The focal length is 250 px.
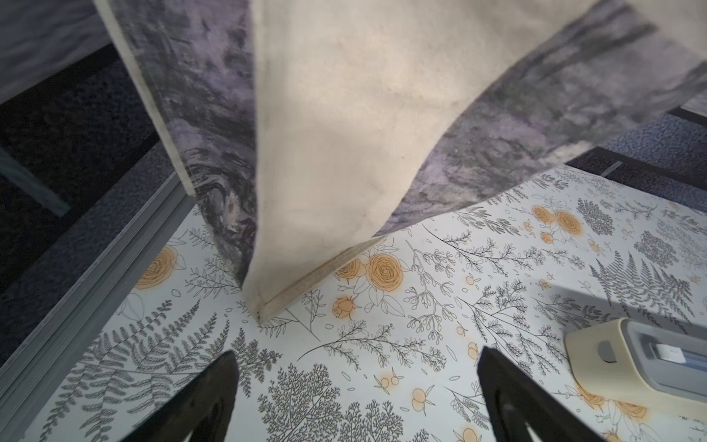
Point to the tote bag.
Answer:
(344, 133)

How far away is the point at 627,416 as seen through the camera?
237 millimetres

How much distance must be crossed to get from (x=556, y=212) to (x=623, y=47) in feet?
1.193

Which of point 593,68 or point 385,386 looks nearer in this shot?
point 593,68

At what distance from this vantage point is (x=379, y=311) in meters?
0.241

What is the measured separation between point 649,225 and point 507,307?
33.5 cm

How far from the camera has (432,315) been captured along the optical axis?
9.81 inches

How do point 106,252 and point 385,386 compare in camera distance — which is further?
point 106,252

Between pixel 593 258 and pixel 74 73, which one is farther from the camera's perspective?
pixel 593 258

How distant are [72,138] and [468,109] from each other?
304 millimetres

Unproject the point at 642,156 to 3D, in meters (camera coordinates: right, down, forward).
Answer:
(0.495, -0.103, 0.430)

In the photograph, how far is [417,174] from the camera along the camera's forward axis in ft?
0.455

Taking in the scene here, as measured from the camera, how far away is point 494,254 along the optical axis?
30.4 centimetres

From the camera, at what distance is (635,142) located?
41.6 centimetres

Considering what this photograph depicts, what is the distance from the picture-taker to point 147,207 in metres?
0.285

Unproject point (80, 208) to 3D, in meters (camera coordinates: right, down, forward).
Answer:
(-0.254, -0.010, 0.228)

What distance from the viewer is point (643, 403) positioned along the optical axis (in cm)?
21.6

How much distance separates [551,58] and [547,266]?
30.7cm
